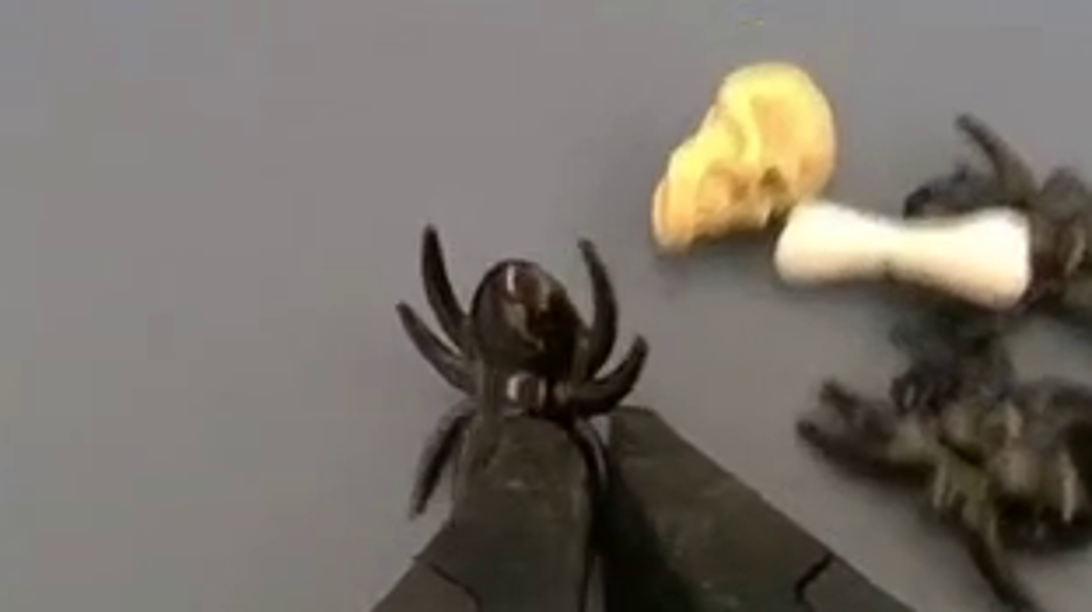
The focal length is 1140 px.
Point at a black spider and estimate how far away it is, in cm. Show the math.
Pixel: (523, 354)
Edges: (435, 370), (644, 358)
Apparent size = sqrt((644 - 435)^2 + (370 - 358)^2) = 209 px
True size: about 2.2 cm
Distance = focal length * true size / apparent size = 1140 * 2.2 / 209 = 12.0 cm
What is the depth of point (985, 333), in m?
0.116
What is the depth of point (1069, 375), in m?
0.114
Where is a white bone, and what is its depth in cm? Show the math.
Pixel: (960, 257)
Edges: (778, 246), (1027, 260)
Apparent size = sqrt((1027 - 778)^2 + (260 - 246)^2) = 249 px
True size: about 2.4 cm
Distance = focal length * true size / apparent size = 1140 * 2.4 / 249 = 11.0 cm
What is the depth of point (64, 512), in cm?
11.5
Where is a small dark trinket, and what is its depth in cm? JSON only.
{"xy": [999, 438], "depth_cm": 10.9}
